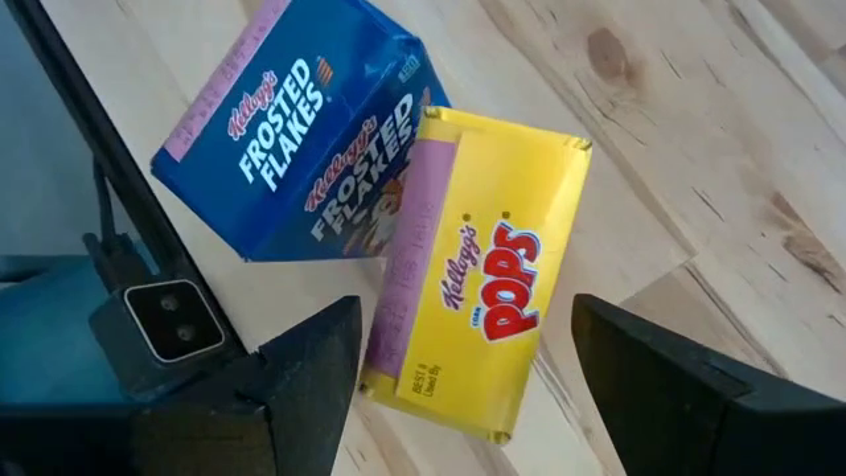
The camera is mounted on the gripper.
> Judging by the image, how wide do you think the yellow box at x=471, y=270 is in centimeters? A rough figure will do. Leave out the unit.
4
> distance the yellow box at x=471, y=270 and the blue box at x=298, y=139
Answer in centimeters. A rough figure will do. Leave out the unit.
5
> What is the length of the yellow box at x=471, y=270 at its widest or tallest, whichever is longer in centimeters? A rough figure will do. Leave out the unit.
7
